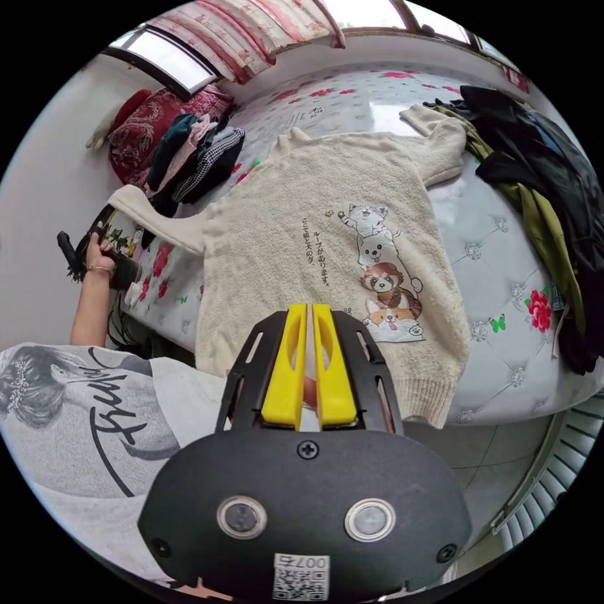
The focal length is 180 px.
Q1. the depth at pixel (x=288, y=227)? Use m. Reply in plain English.
A1. It's 0.362 meters away.

Q2. Which object lies further away from the lens, pixel (x=325, y=452) or pixel (x=356, y=164)? Reply in plain English.
A2. Pixel (x=356, y=164) sits farther back.

Q3. Which is the far one, pixel (x=204, y=287) or pixel (x=441, y=250)? Reply in plain English.
A3. I think pixel (x=204, y=287).

Q4. Check which of pixel (x=200, y=333) and pixel (x=399, y=205) is farther from the camera. Reply in plain English.
A4. Pixel (x=200, y=333) is further.

Q5. Let me check the distance from pixel (x=441, y=250) to pixel (x=200, y=333). Use m. Reply in plain English.
A5. ~0.515 meters

